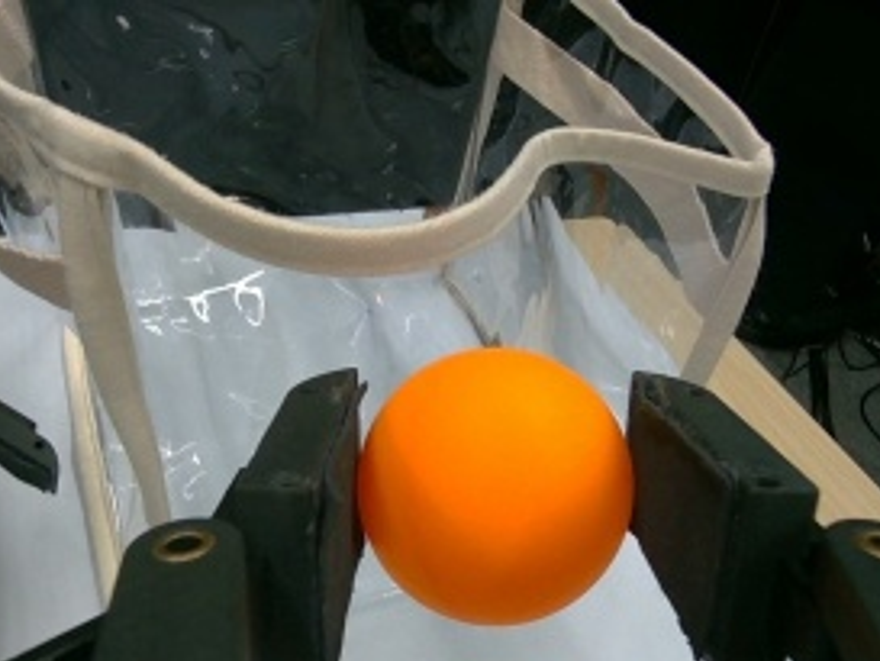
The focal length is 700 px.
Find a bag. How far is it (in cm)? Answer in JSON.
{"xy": [356, 259], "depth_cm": 13.1}
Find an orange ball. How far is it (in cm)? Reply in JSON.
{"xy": [481, 527], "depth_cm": 8.6}
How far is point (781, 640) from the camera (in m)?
0.076
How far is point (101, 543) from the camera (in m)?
0.288
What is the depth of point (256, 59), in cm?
35.5
